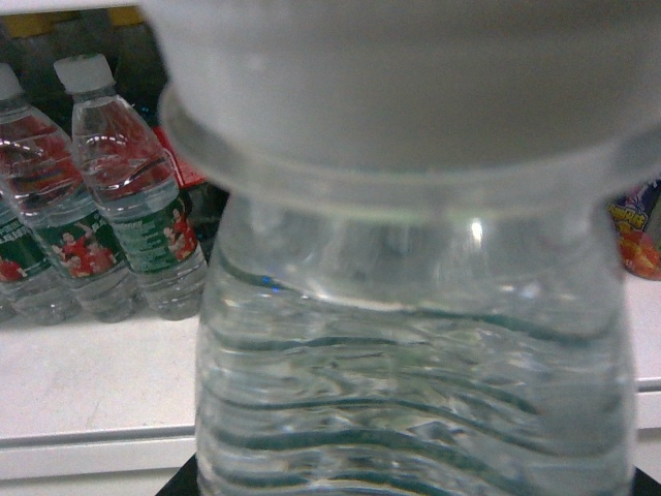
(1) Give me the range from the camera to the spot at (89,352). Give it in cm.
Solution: 36.4
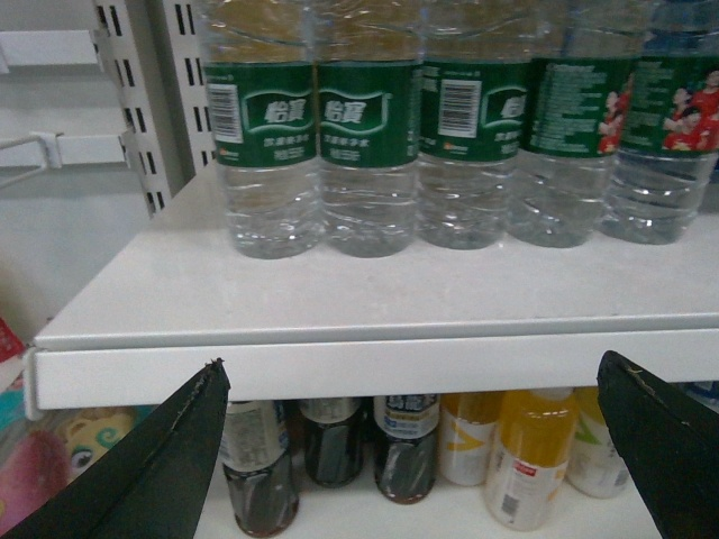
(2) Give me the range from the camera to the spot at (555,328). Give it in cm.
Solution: 23.6
